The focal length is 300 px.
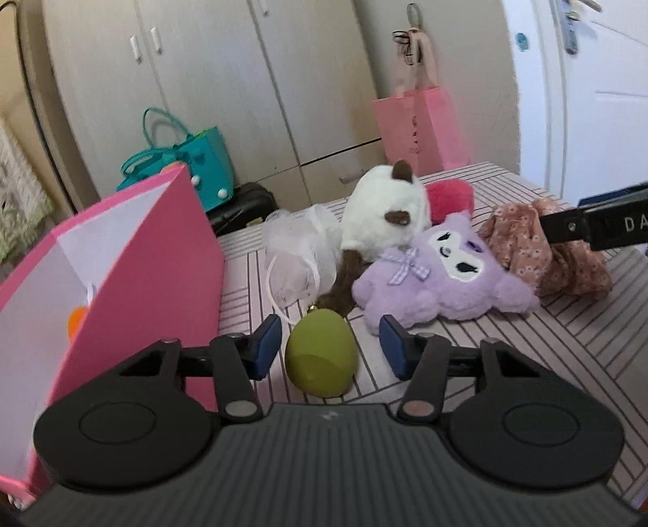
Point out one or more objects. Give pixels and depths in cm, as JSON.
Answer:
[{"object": "bright pink box", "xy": [162, 292], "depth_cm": 15.2}, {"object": "plush toy", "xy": [442, 280], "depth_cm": 17.4}, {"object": "olive-green egg-shaped sponge", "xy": [321, 357], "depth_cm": 14.7}]

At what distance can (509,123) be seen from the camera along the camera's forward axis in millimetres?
478

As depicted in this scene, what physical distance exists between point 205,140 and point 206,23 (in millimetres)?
427

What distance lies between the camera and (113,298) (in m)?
0.104

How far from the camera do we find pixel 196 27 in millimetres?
687

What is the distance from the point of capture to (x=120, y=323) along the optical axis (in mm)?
103

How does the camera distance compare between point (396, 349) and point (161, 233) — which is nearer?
point (396, 349)

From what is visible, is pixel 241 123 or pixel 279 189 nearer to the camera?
pixel 241 123

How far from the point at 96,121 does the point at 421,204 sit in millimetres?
1028

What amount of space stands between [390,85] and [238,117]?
0.514 metres

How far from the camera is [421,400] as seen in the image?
0.064 metres

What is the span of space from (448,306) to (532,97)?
0.523 meters

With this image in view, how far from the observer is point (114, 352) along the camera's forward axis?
0.093 m

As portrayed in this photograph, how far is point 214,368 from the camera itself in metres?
0.080

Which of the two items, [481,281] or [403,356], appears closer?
[403,356]

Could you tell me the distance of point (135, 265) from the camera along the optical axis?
130 mm

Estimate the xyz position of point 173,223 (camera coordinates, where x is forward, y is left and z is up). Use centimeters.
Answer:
(19.7, 11.1, 1.9)

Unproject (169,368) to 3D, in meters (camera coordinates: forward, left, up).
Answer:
(0.073, 0.045, -0.033)
